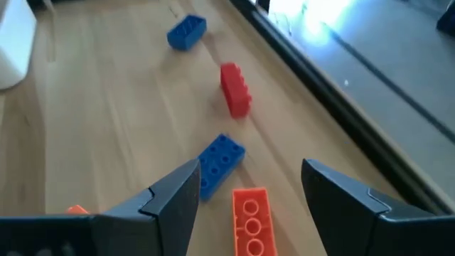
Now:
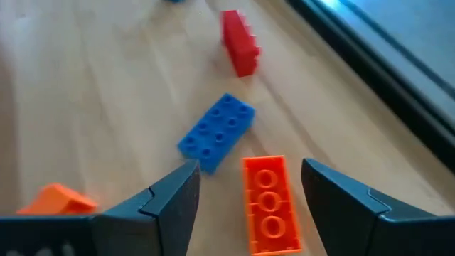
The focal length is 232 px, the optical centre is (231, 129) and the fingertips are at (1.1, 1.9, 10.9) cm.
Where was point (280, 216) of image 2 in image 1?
[261, 239]
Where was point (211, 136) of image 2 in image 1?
[208, 170]
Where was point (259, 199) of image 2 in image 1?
[245, 224]
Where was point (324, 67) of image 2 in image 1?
[307, 113]
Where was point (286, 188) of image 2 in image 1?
[268, 215]
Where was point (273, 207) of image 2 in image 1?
[256, 231]
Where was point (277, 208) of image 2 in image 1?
[259, 233]
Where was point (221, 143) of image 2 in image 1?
[216, 176]
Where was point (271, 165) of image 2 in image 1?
[256, 196]
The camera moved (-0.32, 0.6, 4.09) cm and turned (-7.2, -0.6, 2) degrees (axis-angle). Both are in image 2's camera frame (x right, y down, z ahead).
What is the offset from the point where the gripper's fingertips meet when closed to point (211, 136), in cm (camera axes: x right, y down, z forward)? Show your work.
Same point in image 1: (208, 170)
Lens distortion: small
Corrected for the turn = (208, 170) rotated by (7.2, 0.6, -2) degrees = (212, 141)
Parallax in y = 141 - 136 = 5 px, too small to triangulate
Estimated depth: about 18.2 cm
Right of the camera = (x - centre x) * depth / focal length = (211 - 231) * 18.2 / 232 = -1.6 cm
Down from the camera = (y - centre y) * depth / focal length = (136 - 129) * 18.2 / 232 = 0.5 cm
From the fingertips = (right, down, depth) - fingertips = (-1.6, 0.5, 18.2) - (1.1, 1.9, 10.9) = (-2.7, -1.4, 7.3) cm
Between the fingers? no
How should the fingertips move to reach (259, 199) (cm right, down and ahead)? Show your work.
Same point in image 1: (245, 224)
Lens distortion: small
Corrected for the turn = (245, 224) rotated by (7.2, 0.6, -2) degrees = (249, 191)
Parallax in x = 249 - 259 = -10 px
Pixels from centre = 249 - 231 = 18 px
Depth = (focal length * move right - pixels from centre * move ahead) / parallax = (232 * (-0.32) - 18 * 4.09) / (-10) = (-74.24 - 73.62) / (-10) = -147.86 / (-10) = 14.8 cm
Right of the camera = (x - centre x) * depth / focal length = (259 - 231) * 14.8 / 232 = 1.8 cm
Down from the camera = (y - centre y) * depth / focal length = (199 - 129) * 14.8 / 232 = 4.5 cm
From the fingertips = (right, down, depth) - fingertips = (1.8, 4.5, 14.8) - (1.1, 1.9, 10.9) = (0.7, 2.6, 3.9) cm
Between the fingers? no
